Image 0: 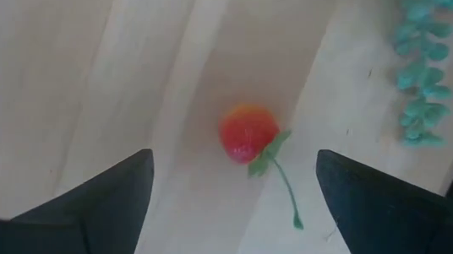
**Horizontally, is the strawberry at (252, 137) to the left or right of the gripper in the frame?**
right

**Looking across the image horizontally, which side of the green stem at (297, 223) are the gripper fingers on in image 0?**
left

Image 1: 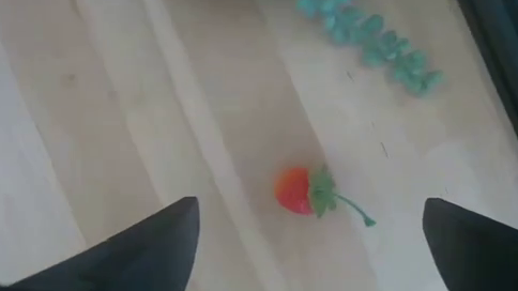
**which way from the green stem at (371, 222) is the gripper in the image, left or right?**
left

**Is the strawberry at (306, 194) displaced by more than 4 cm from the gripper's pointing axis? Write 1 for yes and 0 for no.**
0

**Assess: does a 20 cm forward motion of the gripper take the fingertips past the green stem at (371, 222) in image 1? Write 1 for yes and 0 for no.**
1

